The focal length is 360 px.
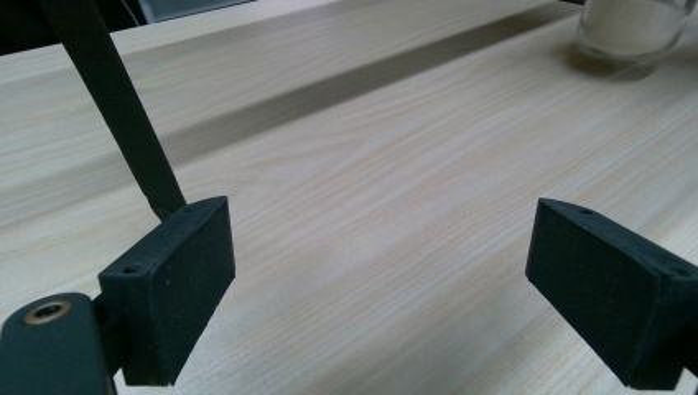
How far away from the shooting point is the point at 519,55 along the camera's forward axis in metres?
0.371

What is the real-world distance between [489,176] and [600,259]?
0.550ft

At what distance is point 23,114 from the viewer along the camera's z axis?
311 mm

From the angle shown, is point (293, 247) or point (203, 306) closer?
point (203, 306)

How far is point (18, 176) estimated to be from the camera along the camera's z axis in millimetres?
250

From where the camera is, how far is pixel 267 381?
0.488 feet

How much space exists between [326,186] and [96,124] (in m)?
0.213

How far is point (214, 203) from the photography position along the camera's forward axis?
9.5 cm

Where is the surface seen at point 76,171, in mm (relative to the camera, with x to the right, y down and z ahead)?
(-194, -19, 252)

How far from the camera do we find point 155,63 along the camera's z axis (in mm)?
364

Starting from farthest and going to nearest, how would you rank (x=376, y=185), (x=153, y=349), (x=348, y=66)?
(x=348, y=66) → (x=376, y=185) → (x=153, y=349)

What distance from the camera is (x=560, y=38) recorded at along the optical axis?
1.326 feet

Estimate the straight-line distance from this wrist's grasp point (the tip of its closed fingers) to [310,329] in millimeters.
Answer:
79

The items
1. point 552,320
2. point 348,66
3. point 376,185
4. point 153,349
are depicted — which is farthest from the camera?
point 348,66

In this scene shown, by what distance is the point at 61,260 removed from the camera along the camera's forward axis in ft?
0.640

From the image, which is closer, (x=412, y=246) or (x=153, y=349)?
(x=153, y=349)

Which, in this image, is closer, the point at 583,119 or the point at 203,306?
the point at 203,306

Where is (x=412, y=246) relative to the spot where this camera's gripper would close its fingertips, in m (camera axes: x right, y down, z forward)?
(0.025, 0.019, 0.085)

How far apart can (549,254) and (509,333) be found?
0.087 m

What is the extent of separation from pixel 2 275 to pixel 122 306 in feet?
0.628

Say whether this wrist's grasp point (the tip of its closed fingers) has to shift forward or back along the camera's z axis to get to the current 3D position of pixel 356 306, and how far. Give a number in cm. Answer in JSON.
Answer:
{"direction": "forward", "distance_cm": 5.9}

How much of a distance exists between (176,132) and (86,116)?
0.318 ft

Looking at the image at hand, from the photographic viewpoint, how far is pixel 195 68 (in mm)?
354

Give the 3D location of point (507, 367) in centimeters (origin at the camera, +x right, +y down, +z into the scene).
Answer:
(6.7, 7.2, 15.1)

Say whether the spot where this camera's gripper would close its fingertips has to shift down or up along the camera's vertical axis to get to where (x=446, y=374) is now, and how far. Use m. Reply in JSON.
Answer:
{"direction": "down", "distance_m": 0.067}

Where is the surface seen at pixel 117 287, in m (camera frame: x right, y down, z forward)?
(-0.041, 0.016, 0.063)

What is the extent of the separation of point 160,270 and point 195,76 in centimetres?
32.5
